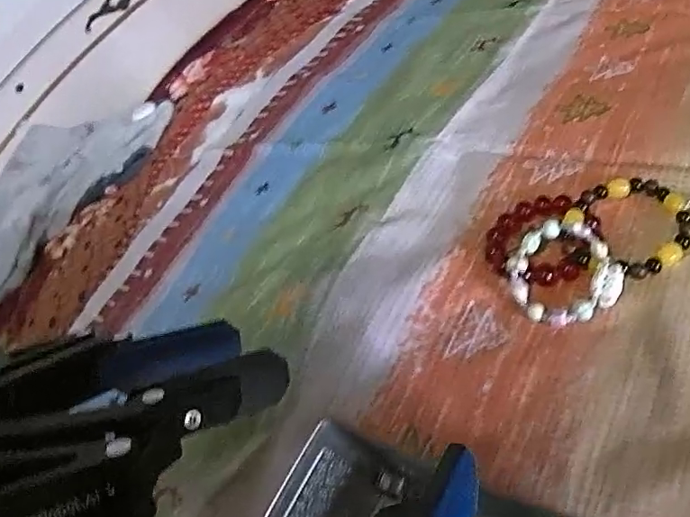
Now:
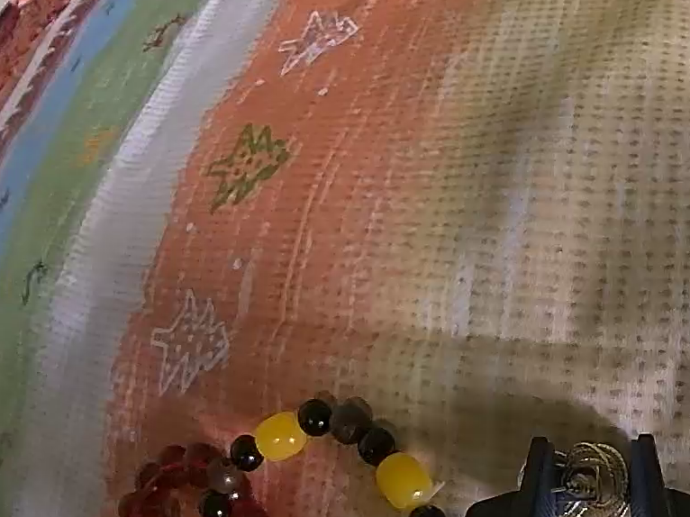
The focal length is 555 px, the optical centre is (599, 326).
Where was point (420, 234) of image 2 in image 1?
[679, 139]
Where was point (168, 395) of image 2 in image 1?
[536, 183]
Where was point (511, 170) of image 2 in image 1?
out of view
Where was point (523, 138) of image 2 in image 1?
out of view
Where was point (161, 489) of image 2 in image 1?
[529, 213]
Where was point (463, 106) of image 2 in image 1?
out of view
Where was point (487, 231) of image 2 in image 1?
out of view
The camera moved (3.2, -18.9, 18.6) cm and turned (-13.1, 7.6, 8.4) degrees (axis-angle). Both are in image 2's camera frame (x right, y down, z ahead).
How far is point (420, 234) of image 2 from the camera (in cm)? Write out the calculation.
Same point in image 1: (679, 139)
Lens distortion: too large to triangulate
Estimated depth ≈ 14.5 cm
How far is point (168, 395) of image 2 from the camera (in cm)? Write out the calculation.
Same point in image 1: (536, 183)
Lens distortion: too large to triangulate
Estimated depth ≈ 14.0 cm
